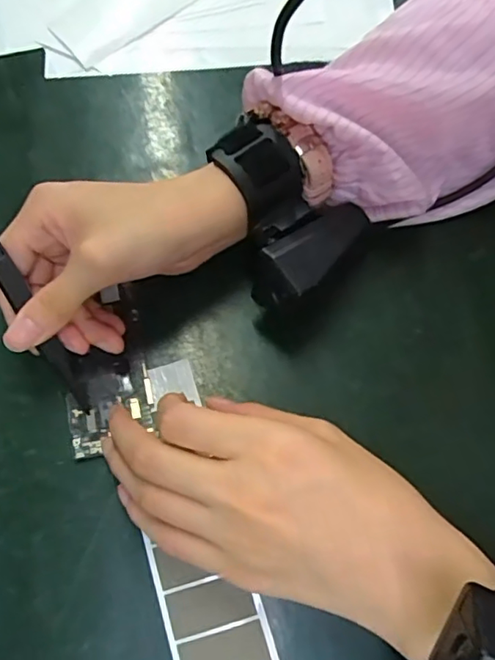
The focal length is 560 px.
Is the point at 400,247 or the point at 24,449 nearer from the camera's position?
the point at 24,449

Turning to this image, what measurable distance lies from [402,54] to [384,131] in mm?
36

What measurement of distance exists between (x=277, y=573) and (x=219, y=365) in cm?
11.4

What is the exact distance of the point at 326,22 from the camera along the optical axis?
0.397 meters

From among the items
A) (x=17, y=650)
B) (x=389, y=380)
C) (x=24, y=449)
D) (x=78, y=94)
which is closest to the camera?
(x=17, y=650)

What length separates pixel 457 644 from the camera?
0.584ft

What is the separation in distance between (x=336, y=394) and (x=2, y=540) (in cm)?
18.6

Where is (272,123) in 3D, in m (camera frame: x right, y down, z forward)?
(0.012, -0.106, 0.294)

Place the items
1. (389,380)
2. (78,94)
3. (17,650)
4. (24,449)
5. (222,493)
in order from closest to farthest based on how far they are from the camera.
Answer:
(222,493)
(17,650)
(24,449)
(389,380)
(78,94)

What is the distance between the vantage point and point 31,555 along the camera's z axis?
0.861ft

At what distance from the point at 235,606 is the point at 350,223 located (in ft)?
0.652

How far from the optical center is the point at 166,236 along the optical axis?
0.838ft

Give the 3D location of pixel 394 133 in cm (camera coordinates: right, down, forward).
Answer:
(7.5, -10.2, 30.3)

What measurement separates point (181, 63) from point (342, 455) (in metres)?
0.282

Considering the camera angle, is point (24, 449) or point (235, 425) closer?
point (235, 425)

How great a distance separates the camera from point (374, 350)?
0.316m

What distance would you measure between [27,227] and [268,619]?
0.214m

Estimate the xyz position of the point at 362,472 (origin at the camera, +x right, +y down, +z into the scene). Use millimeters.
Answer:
(46, 59, 233)

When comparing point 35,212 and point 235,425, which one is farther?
point 35,212

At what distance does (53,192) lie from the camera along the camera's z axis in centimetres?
25.5

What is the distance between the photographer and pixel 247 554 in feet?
0.740

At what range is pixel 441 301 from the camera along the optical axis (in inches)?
12.91

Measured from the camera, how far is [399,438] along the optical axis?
0.293 m
